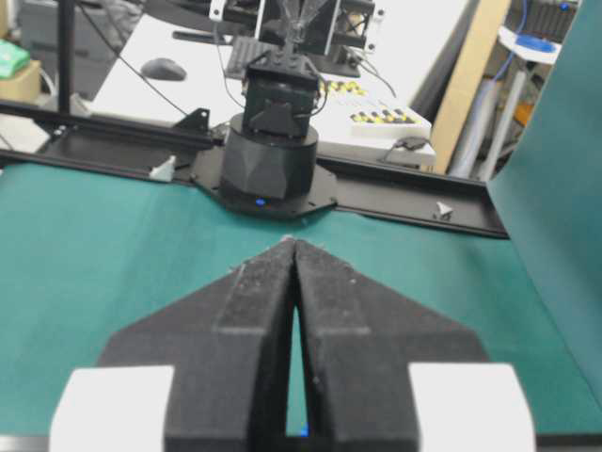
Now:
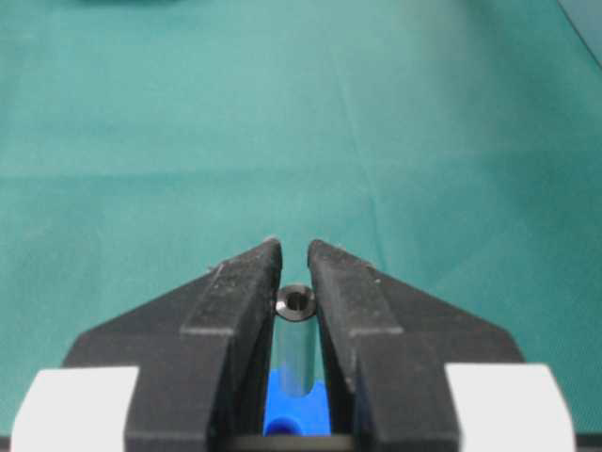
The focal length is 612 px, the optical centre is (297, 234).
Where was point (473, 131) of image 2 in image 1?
[475, 331]
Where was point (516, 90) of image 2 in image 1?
[506, 315]
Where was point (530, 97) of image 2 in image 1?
[514, 320]
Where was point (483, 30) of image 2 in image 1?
[489, 278]
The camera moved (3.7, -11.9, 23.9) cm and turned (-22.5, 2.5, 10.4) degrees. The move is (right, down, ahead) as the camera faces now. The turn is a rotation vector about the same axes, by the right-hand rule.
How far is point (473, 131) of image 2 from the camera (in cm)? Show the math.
In image 1: (475, 331)
Lens distortion: small
Without the rotation = (475, 331) rotated by (22.5, -2.5, -10.4) degrees = (443, 56)
Disparity in y = 56 - 131 = -75 px
Pixels from centre = 56 - 234 = -178 px
Depth = (focal length × move down - pixels from centre × move ahead) / disparity = (612 × (-11.9) - (-178) × 23.9) / (-75) = (-7282.8 - (-4254.2)) / (-75) = -3028.6 / (-75) = 40.4 cm
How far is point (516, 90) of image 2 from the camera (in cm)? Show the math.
In image 1: (506, 315)
Lens distortion: small
Without the rotation = (506, 315) rotated by (22.5, -2.5, -10.4) degrees = (473, 34)
Disparity in y = 34 - 90 = -56 px
Pixels from centre = 34 - 234 = -200 px
Depth = (focal length × move down - pixels from centre × move ahead) / disparity = (612 × (-11.9) - (-200) × 23.9) / (-56) = (-7282.8 - (-4780)) / (-56) = -2502.8 / (-56) = 44.7 cm
